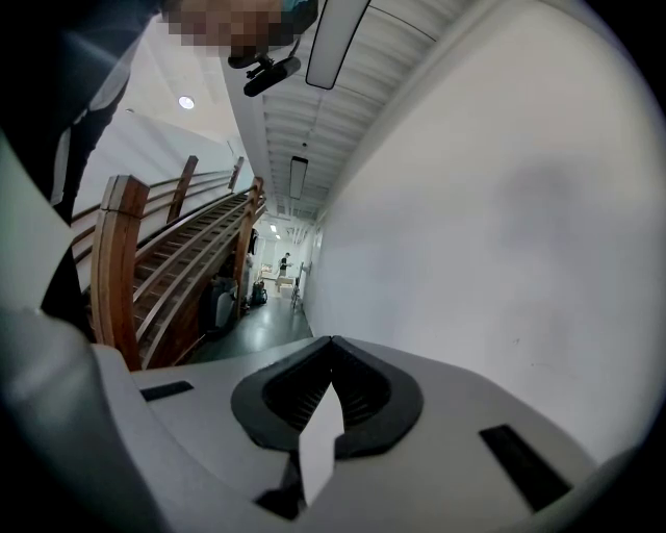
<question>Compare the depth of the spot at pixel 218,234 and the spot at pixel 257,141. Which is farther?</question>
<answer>the spot at pixel 218,234</answer>
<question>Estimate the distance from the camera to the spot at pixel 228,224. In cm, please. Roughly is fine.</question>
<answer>190 cm</answer>
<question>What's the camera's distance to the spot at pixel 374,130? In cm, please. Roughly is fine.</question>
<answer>122 cm</answer>
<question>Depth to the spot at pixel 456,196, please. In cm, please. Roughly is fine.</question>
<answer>49 cm</answer>
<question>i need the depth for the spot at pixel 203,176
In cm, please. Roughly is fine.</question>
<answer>209 cm</answer>
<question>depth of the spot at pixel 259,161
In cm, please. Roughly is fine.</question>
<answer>189 cm</answer>
